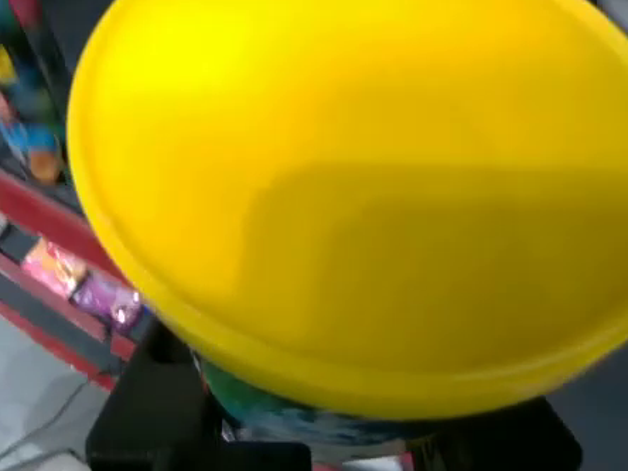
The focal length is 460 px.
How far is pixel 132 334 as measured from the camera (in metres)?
0.725

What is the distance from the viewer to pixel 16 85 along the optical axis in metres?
0.285

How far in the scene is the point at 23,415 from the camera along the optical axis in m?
1.058

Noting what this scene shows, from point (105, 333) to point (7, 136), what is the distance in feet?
1.617

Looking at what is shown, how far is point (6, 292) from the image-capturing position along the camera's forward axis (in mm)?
1121

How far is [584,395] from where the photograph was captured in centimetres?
33.8

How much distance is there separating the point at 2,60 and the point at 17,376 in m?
1.101

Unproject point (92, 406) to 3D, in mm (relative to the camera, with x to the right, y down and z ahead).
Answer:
(-535, 414, 1066)

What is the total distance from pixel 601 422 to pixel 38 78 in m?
0.438

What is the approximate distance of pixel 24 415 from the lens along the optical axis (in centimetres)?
105.8

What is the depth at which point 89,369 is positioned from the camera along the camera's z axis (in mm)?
1071

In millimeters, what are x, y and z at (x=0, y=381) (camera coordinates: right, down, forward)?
(-791, 369, 1091)

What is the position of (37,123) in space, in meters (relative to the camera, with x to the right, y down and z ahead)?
(-0.196, -0.079, 0.311)

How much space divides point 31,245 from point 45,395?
1.660ft

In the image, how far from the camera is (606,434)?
32.6 cm

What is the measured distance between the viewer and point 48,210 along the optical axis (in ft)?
1.232
